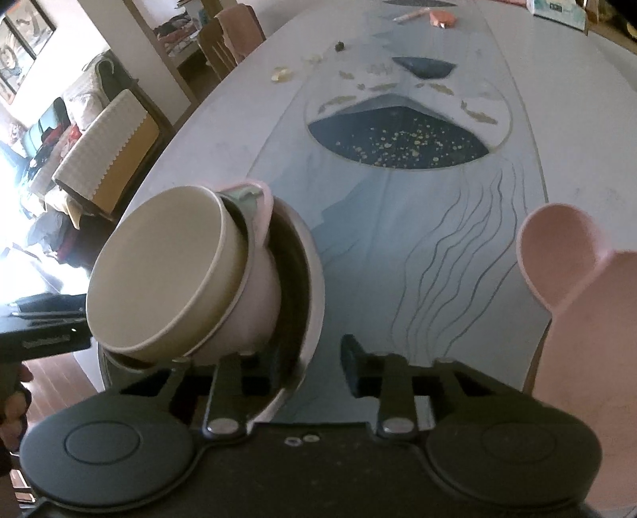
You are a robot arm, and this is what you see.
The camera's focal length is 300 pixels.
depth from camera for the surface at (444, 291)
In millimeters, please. 192 mm
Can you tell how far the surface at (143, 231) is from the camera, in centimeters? 16.9 cm
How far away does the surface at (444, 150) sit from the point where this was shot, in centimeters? 24.4 cm
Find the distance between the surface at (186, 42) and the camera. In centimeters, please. 239.9 cm
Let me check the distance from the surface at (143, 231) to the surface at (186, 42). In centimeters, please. 366.3 cm
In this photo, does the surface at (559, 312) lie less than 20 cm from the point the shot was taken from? Yes
